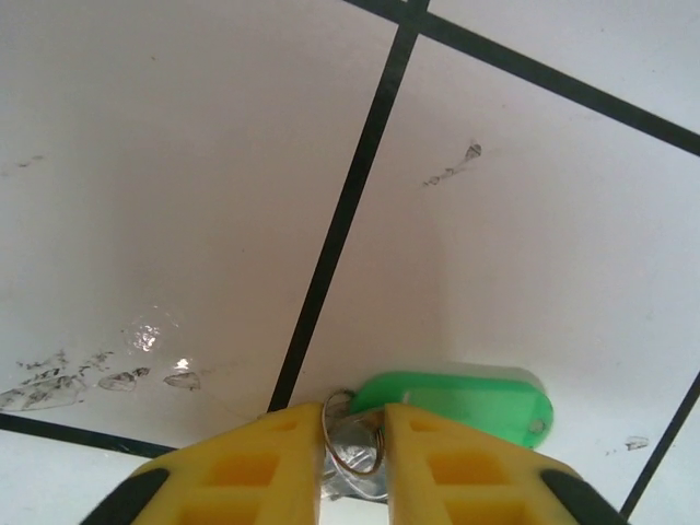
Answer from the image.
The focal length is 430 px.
Say the depth of the green-tagged key located at (459,403). Report lengths in inches. About 3.8 in
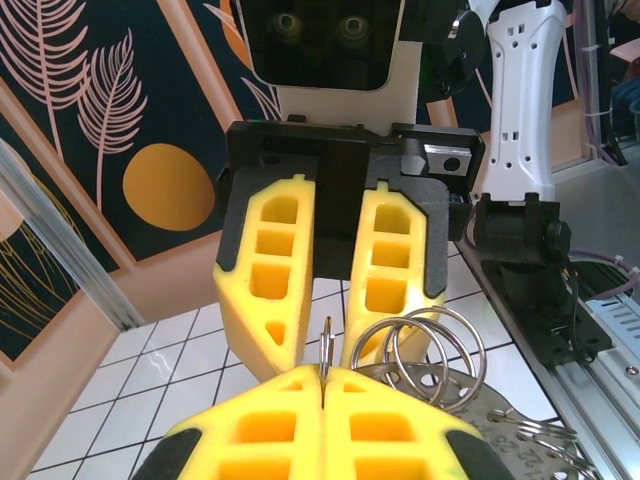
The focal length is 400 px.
Say the depth of pixel (157,408). Report lengths in inches. About 23.1 in
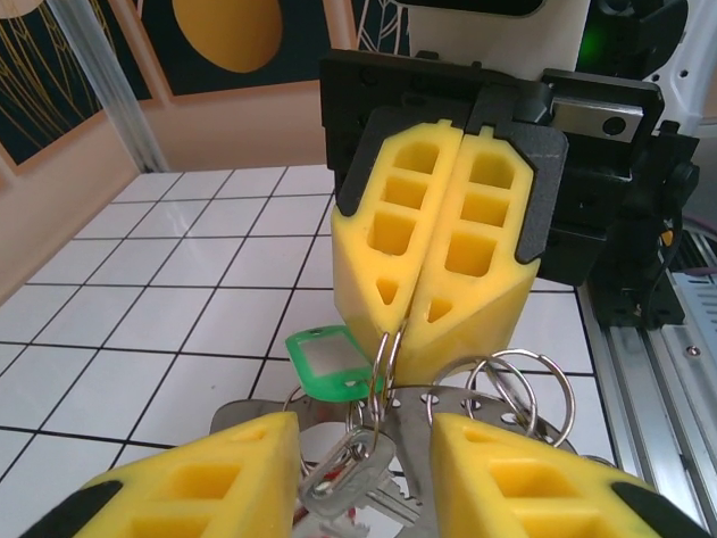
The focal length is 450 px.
Say the depth of pixel (594,328). Report lengths in inches. About 16.1 in
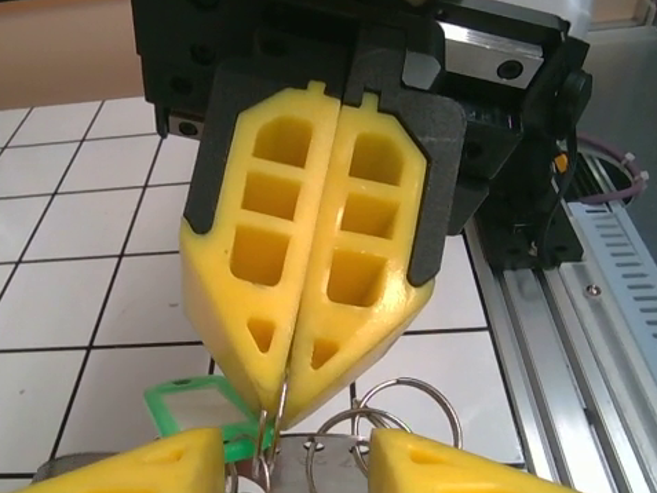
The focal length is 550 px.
Say the depth of pixel (186,79). Report lengths in inches. About 5.5 in
